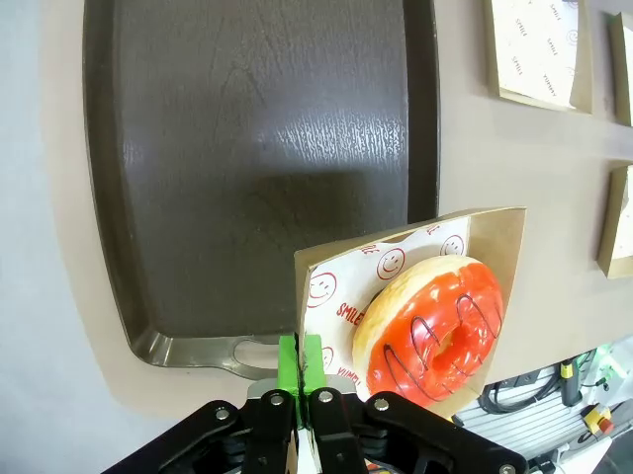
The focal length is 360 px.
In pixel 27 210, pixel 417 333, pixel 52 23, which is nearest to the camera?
pixel 417 333

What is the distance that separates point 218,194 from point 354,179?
0.117 meters

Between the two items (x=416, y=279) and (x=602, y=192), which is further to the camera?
(x=602, y=192)

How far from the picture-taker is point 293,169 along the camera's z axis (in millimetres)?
294

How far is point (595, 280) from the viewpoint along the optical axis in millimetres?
380

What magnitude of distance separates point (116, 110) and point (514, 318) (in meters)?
0.472

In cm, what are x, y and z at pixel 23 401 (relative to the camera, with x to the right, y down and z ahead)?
(-49.8, 27.3, 43.3)

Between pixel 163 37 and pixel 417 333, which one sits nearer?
pixel 417 333

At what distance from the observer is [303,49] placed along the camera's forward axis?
263 mm

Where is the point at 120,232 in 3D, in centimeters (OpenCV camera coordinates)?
(-16.9, -1.0, 28.9)

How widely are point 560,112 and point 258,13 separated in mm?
321

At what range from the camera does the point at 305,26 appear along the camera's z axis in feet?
0.842

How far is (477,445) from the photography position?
7.3cm

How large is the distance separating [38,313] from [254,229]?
10.73 inches

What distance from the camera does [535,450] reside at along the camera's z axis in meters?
0.703

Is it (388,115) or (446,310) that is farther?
(388,115)

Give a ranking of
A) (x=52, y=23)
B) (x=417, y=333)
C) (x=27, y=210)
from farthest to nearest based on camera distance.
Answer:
(x=27, y=210), (x=52, y=23), (x=417, y=333)

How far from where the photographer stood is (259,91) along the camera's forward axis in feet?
0.888

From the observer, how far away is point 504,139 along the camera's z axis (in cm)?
30.8

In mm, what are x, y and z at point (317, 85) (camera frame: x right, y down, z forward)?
(6, -130, 273)

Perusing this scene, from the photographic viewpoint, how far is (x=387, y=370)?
0.518 feet

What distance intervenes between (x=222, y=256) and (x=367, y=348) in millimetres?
191

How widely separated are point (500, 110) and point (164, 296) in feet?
1.217
